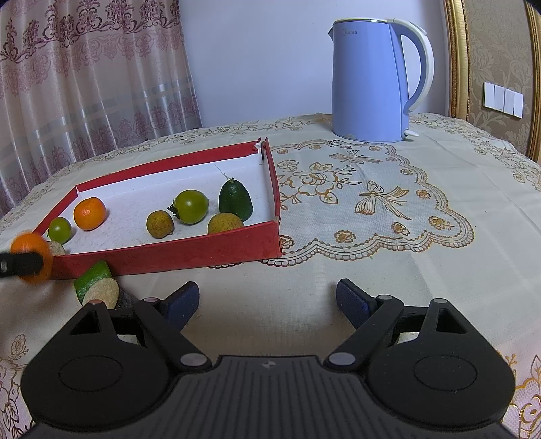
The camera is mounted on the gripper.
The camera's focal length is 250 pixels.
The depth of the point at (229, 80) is 1072 mm.
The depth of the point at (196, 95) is 1198 mm.
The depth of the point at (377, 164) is 311 mm.
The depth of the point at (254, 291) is 170 mm.
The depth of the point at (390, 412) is 37 mm.
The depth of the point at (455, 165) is 295 mm.
